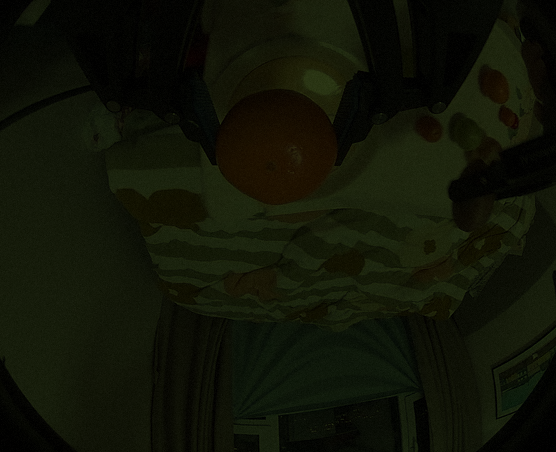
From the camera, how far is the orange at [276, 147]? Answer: 8.5 cm
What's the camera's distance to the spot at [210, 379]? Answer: 85.3 cm
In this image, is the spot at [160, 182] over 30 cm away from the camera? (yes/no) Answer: yes
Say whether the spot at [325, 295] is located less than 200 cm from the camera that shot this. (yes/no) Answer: yes
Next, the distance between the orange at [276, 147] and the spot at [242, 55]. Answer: 14.3 cm
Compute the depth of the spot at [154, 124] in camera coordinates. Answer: 42.8 cm
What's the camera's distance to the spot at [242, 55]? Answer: 15.6 cm
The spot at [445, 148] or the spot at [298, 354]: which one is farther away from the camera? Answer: the spot at [298, 354]
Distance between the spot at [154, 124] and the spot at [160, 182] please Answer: 16.8 cm
